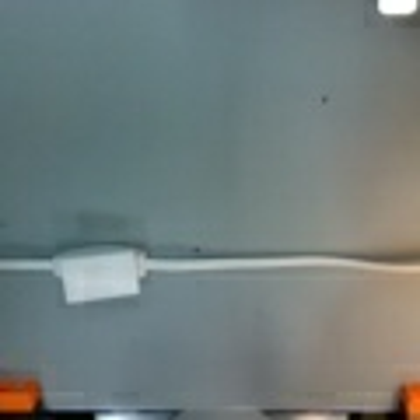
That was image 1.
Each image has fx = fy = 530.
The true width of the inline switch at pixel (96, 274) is 1.3 inches.
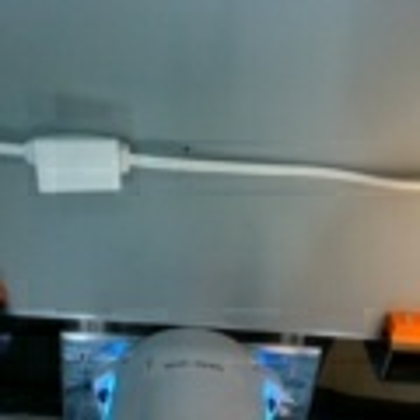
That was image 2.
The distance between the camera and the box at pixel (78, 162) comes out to 11.5 inches.
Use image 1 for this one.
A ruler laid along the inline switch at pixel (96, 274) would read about 2.0 inches.
